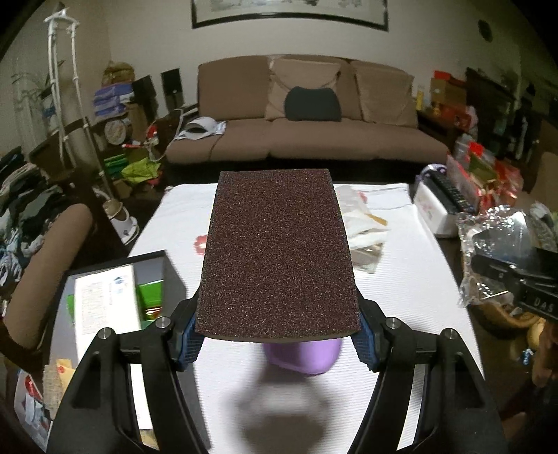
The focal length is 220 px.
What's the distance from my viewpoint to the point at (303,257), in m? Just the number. 0.095
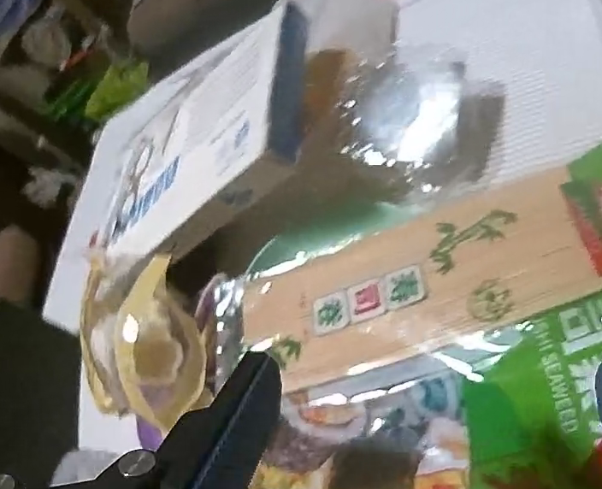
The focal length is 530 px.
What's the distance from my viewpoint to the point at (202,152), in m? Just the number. 0.348
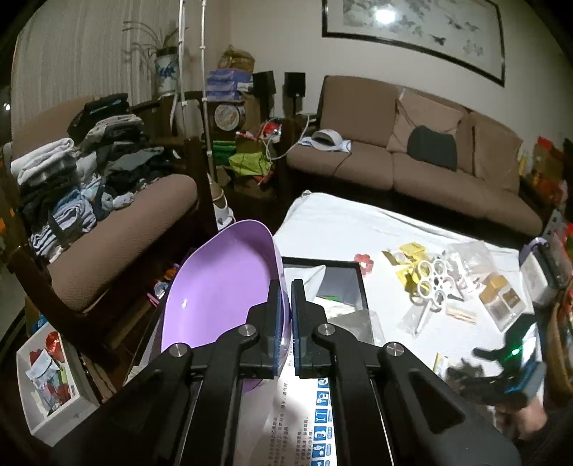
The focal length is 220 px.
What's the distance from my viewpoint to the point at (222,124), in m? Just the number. 1.609
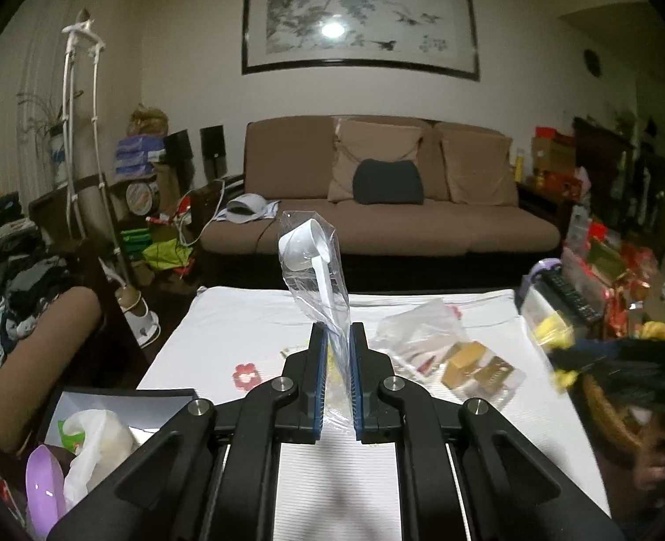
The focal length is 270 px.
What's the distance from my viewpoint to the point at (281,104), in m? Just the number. 1.560
